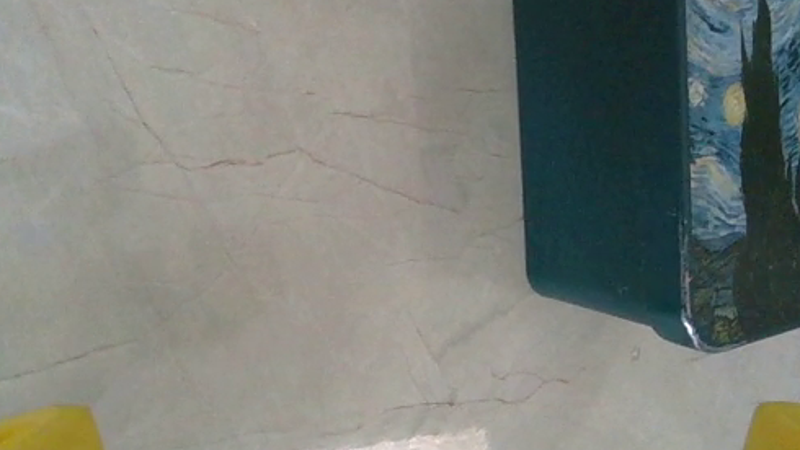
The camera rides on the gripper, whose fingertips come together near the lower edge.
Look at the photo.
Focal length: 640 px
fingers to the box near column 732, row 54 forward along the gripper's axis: 10 cm.
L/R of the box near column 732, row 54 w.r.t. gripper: Right.
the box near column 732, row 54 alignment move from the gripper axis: 9 cm right, 3 cm up.
